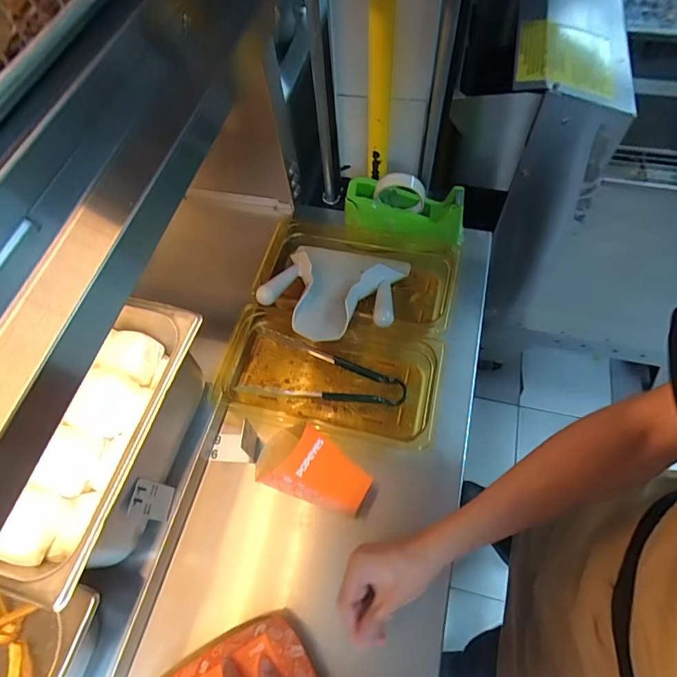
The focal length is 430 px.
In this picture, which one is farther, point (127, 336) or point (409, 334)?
point (409, 334)

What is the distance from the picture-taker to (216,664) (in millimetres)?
463

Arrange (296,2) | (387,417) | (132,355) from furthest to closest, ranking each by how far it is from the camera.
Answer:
(296,2) → (387,417) → (132,355)

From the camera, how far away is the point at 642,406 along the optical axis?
38.4 cm

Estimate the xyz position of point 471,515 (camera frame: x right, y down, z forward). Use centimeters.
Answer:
(13.6, 18.1, 43.7)

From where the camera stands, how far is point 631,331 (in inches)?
44.52

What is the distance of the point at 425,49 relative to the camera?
69.5 cm

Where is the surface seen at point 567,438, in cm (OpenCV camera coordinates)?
(22.3, 9.7, 41.7)

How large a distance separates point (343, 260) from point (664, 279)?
852 mm

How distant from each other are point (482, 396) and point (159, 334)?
117.1 cm

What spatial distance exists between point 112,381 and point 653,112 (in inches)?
51.46

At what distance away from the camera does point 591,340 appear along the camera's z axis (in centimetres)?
116.9

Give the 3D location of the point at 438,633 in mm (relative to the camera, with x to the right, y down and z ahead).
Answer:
(136, 402, 581)

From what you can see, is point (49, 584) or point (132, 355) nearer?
point (49, 584)

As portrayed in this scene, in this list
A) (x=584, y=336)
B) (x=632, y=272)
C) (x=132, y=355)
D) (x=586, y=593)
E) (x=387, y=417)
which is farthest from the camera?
(x=584, y=336)

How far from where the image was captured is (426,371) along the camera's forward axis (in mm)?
641

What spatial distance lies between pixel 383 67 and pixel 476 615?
1272 millimetres

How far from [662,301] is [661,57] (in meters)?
0.568

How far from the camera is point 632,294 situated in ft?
3.544

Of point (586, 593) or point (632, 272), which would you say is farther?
point (632, 272)

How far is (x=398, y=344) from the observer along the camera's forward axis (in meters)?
0.649

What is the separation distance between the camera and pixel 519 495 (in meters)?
0.424

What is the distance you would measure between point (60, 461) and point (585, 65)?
36.59 inches
